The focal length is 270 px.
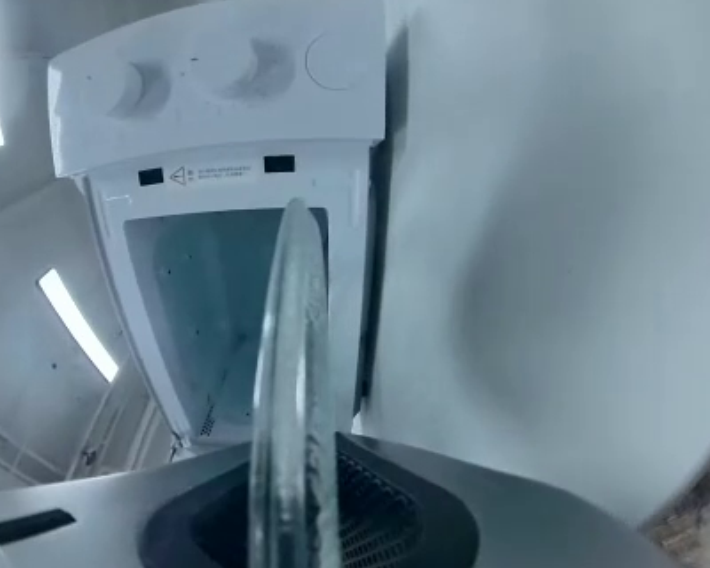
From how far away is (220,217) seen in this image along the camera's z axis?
0.410 m

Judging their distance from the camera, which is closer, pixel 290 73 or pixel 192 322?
pixel 290 73

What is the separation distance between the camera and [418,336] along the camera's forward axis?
16.1 centimetres

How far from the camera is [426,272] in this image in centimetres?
14.7

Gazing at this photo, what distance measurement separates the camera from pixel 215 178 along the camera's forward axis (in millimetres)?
173

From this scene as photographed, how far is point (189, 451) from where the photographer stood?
0.261 metres

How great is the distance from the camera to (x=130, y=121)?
0.396ft

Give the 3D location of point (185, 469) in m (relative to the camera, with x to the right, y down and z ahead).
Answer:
(-0.050, 0.057, 0.060)

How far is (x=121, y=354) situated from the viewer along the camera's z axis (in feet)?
8.322

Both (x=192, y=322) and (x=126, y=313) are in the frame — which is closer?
(x=126, y=313)

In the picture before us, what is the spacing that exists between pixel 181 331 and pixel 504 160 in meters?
0.357

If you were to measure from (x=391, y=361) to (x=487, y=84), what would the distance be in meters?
0.190

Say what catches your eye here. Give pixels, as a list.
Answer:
- turntable plate (284, 394)

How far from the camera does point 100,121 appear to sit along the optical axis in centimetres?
11.5

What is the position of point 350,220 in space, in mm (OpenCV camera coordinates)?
(-3, -47, 200)

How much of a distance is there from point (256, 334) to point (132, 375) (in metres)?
3.337

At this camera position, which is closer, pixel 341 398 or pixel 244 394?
pixel 341 398

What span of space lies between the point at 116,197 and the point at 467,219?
0.244 metres
